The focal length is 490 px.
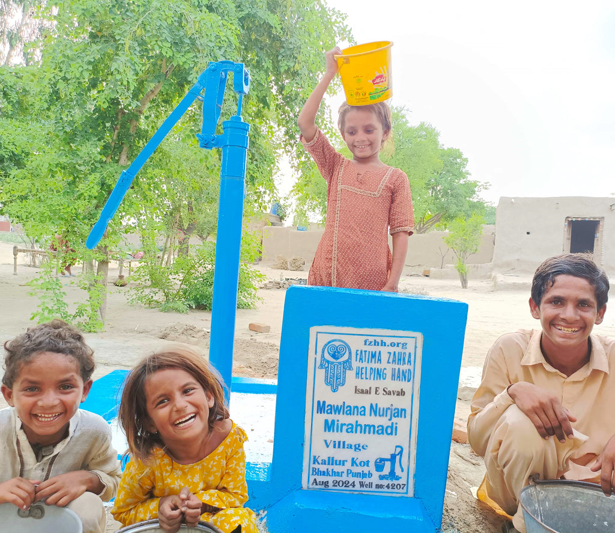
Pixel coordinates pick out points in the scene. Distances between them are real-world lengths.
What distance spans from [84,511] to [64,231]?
402 centimetres

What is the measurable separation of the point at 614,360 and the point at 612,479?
0.42m

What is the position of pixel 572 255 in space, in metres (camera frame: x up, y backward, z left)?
(0.04, -1.69, -0.91)

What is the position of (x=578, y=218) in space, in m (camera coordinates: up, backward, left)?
(1.55, -15.80, -8.72)

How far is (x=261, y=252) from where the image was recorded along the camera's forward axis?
7914mm

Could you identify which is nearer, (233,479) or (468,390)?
(233,479)

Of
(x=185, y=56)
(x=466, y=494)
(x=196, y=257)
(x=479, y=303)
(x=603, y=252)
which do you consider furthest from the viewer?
(x=603, y=252)

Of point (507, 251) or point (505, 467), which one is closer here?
point (505, 467)

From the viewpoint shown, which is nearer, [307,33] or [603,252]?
[307,33]

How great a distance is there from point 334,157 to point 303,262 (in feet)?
54.4

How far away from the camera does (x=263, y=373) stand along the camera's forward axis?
4156 mm

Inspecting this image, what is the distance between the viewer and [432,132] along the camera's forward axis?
21266mm

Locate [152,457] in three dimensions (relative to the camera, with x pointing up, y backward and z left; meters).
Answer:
(-0.53, -1.35, 0.43)

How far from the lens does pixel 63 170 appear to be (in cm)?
475

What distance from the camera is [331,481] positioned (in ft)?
5.51

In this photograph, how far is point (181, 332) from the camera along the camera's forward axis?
215 inches

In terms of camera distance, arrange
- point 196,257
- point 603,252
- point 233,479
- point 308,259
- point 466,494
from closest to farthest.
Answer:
point 233,479, point 466,494, point 196,257, point 603,252, point 308,259

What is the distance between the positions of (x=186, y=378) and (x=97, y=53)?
3960 mm

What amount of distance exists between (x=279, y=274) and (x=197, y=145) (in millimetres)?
11518

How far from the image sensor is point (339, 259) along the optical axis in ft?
7.04

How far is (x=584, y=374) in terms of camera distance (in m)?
1.66

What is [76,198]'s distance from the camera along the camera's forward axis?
475 centimetres

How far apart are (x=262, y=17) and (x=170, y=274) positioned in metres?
4.06
